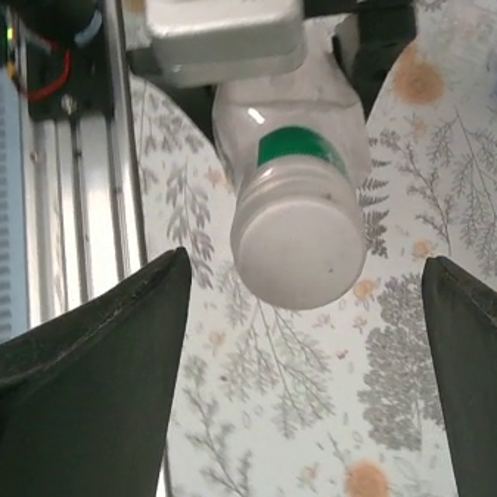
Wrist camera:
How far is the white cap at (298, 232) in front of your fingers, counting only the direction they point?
1.7cm
